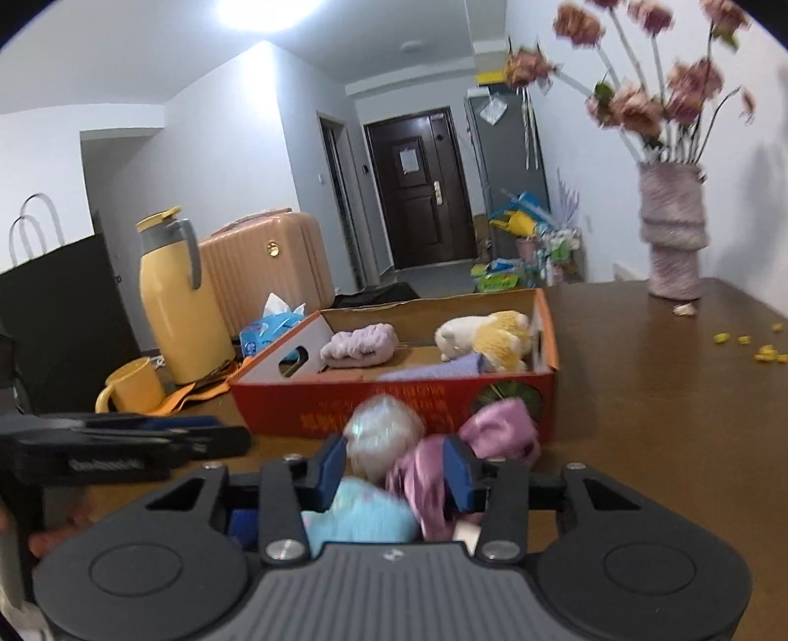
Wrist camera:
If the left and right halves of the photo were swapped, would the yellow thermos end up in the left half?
No
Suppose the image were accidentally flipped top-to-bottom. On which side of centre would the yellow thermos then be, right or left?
Left
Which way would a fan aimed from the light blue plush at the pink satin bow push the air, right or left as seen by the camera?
Right
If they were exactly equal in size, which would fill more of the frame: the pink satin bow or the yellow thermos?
The pink satin bow
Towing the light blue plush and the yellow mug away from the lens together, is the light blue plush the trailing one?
Yes
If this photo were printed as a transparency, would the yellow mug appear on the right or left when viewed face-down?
Right
